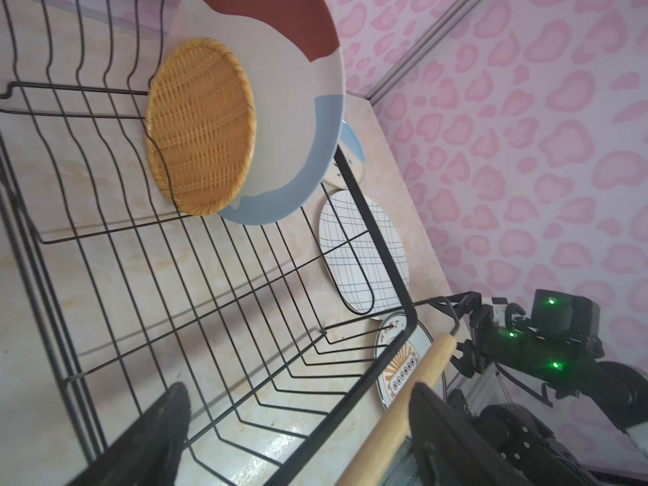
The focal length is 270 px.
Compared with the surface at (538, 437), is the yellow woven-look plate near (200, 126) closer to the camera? yes
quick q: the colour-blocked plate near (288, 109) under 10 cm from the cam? no
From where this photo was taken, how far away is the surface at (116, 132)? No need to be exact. around 32 cm
